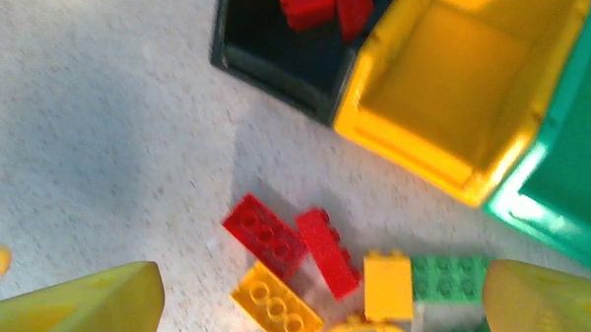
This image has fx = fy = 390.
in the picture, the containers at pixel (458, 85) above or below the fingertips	Above.
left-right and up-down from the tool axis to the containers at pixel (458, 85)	0.12 m right, 0.03 m down.
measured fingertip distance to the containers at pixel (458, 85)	0.28 m.
